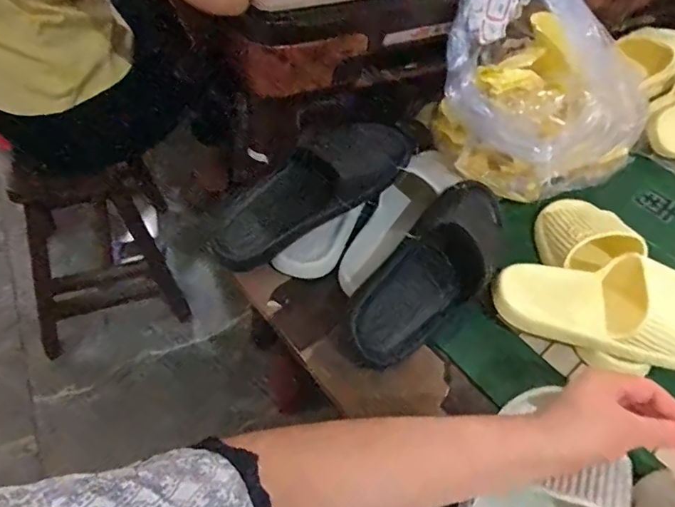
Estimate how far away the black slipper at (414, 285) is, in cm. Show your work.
Opposite edges: (497, 199), (357, 361)
Actual span across the view ≈ 23.6 cm
Apparent span = sqrt((497 - 357)^2 + (361 - 199)^2) = 214 px
Focal length ≈ 500 px
Distance = focal length * actual span / apparent span = 500 * 23.6 / 214 = 55.1 cm
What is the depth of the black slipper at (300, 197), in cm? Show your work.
Opposite edges: (210, 249), (403, 130)
Actual span across the view ≈ 28.0 cm
Apparent span = sqrt((403 - 210)^2 + (249 - 130)^2) = 227 px
Distance = focal length * actual span / apparent span = 500 * 28.0 / 227 = 61.7 cm
